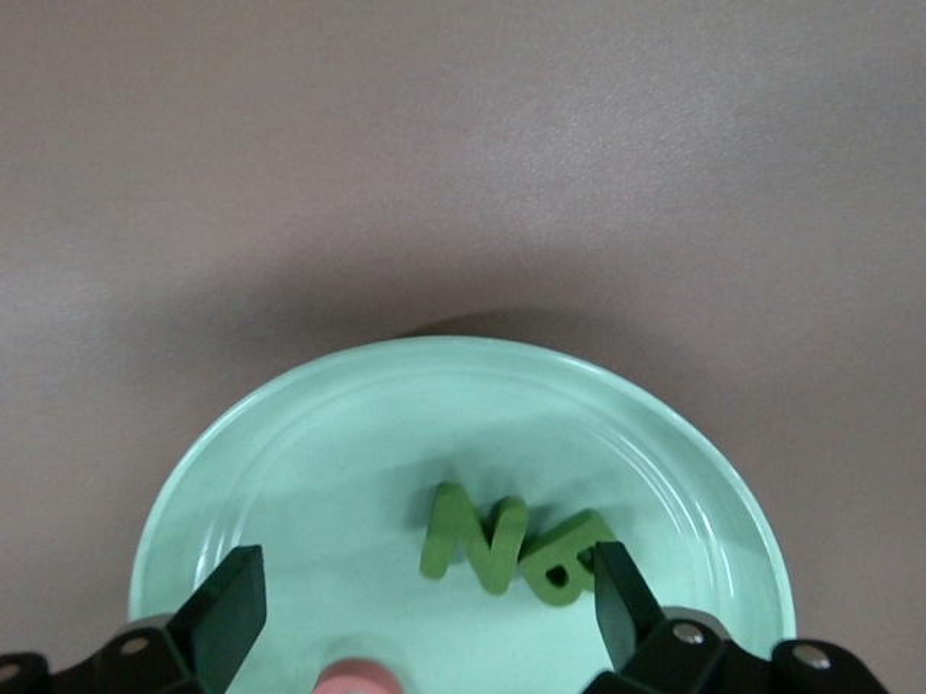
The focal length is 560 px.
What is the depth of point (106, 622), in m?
0.201
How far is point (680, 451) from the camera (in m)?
0.159
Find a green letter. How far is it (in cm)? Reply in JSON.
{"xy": [455, 524], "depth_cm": 17.6}
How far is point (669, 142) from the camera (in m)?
0.159
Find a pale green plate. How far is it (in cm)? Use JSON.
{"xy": [320, 470], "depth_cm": 18.0}
